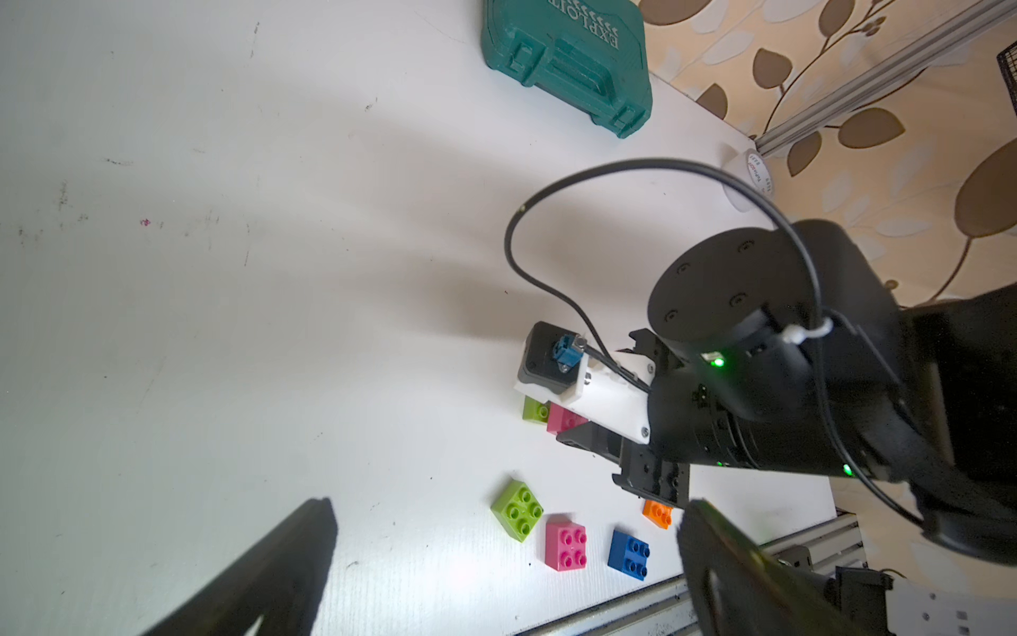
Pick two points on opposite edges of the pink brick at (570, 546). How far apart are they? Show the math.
True span ≈ 3.6 cm
Opposite edges: (546, 546), (585, 547)
Span in the image = √((585 - 546)² + (547 - 546)²) = 39 px
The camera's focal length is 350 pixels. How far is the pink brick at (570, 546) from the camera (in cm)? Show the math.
Distance = focal length × true span / span in the image = 350 × 3.6 / 39 = 32.3 cm
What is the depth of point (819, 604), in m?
0.060
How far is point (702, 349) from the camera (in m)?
0.159
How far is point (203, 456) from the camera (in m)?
0.221
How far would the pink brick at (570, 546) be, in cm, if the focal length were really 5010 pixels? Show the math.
Distance = focal length × true span / span in the image = 5010 × 3.6 / 39 = 462.5 cm
